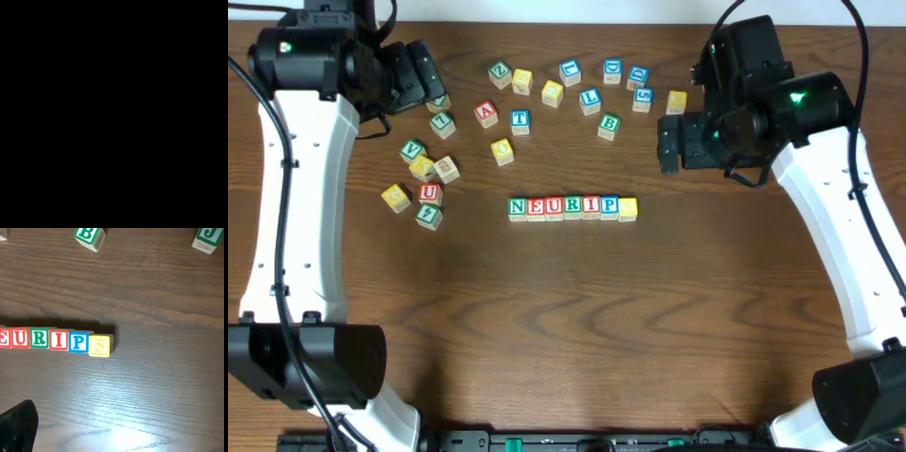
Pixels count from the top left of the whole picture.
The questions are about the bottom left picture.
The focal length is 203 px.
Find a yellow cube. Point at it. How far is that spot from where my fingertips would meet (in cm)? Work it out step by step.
Where the fingertips would meet: pixel (133, 413), depth ≈ 9.5 cm
Yellow cube: pixel (99, 345), depth ≈ 28.5 cm
Ahead = object depth − fingertip depth = 28.5 − 9.5 = 19.0 cm
Right of the fingertips ≈ -4.8 cm
Down from the fingertips ≈ -2.5 cm
Total distance = √(ahead² + right² + down²) = √(19.0² + (-4.8)² + (-2.5)²) = 19.8 cm
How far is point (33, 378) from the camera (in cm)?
33.6
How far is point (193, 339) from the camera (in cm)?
30.0
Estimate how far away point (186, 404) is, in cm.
31.1
